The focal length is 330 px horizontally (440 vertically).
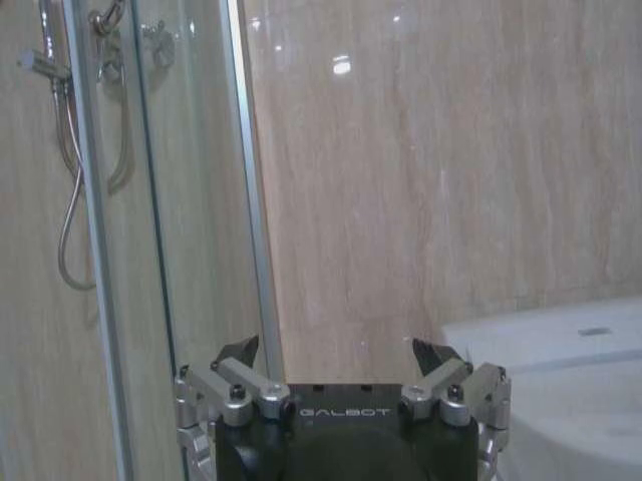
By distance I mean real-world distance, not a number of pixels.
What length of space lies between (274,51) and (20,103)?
563 mm

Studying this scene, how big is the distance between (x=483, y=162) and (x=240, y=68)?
50.0 centimetres

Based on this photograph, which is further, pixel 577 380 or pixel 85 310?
pixel 85 310

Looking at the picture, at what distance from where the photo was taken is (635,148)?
0.587 m

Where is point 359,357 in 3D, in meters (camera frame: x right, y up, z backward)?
(0.070, -0.173, -0.667)

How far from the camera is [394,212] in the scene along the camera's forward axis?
662 mm

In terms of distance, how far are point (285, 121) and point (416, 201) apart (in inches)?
12.12

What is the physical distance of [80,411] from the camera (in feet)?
2.320

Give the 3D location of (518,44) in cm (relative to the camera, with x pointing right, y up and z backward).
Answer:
(37.7, 29.7, -62.2)

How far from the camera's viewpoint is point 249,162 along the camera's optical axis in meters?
0.636

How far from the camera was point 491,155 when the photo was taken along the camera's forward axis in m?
0.630

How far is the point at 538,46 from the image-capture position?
2.011ft

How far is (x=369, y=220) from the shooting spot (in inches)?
26.38

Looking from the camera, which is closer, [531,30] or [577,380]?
[577,380]

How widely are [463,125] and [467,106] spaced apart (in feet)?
0.096

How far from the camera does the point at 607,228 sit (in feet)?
1.959

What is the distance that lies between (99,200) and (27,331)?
24.85 inches

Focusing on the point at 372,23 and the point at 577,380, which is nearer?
the point at 577,380

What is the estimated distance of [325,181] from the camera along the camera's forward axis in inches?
27.03

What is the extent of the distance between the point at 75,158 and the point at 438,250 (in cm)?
77.1

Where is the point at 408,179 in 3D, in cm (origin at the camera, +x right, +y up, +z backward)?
(17.0, 10.2, -65.8)
